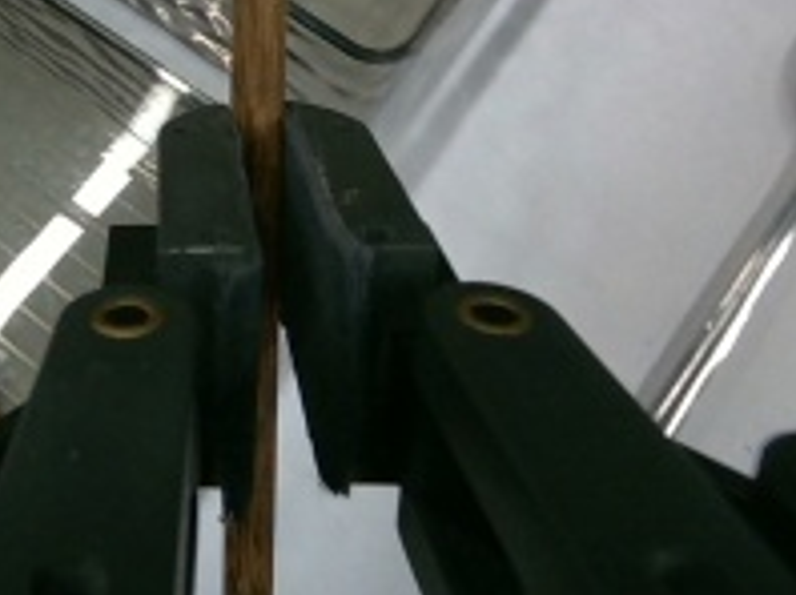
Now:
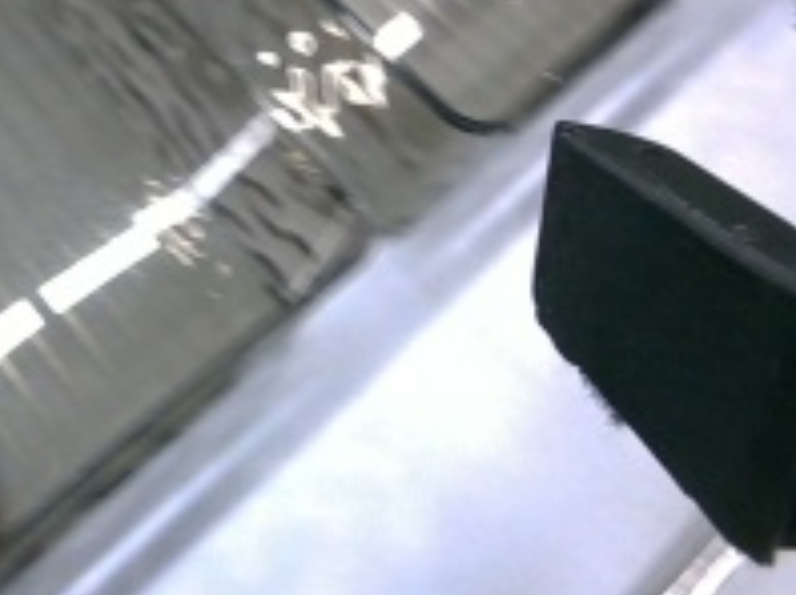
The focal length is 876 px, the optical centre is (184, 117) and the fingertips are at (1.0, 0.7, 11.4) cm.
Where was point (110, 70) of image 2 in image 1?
[38, 52]
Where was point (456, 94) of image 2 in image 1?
[364, 7]
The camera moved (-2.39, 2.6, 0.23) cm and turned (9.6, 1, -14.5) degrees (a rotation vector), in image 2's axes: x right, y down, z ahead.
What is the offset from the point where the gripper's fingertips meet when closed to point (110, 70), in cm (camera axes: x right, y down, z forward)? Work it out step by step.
In image 1: (38, 52)
Lens distortion: small
With the camera's turn undone = (38, 52) rotated by (-9.6, -1, 14.5) degrees = (25, 161)
Shift in y = 161 - 70 = 91 px
Pixels from centre = 161 - 117 = 44 px
Depth = (focal length · move down - pixels from centre · move ahead) / shift = (876 · 2.6 - 44 · 0.23) / 91 = (2277.6 - 10.12) / 91 = 2267.48 / 91 = 24.9 cm
Right of the camera = (x - centre x) · depth / focal length = (110 - 184) · 24.9 / 876 = -2.1 cm
Down from the camera = (y - centre y) · depth / focal length = (70 - 117) · 24.9 / 876 = -1.3 cm
From the fingertips = (right, down, depth) - fingertips = (-2.1, -1.3, 24.9) - (1.0, 0.7, 11.4) = (-3.1, -2.0, 13.5) cm
Between the fingers? no
